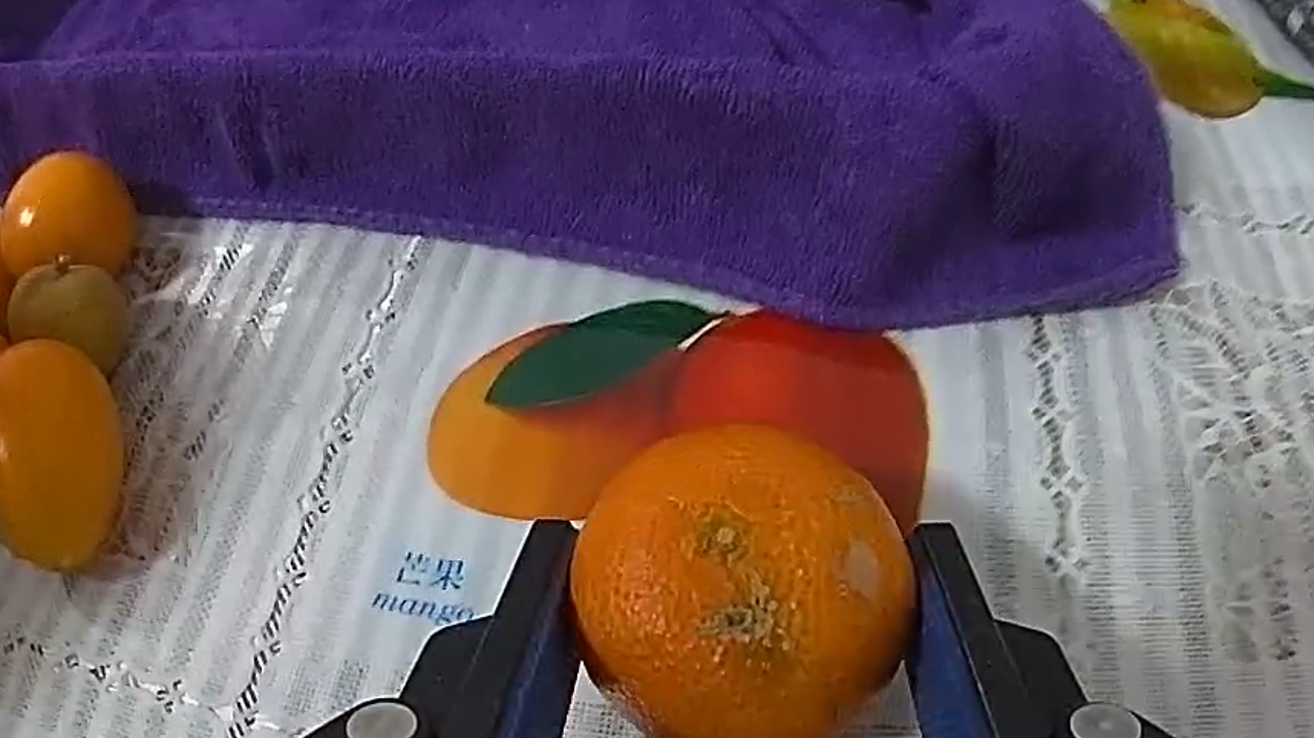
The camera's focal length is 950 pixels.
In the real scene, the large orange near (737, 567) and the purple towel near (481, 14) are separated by 7.3 inches, point to point.
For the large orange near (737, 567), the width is 1.5 inches.
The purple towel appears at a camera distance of 9.2 inches.
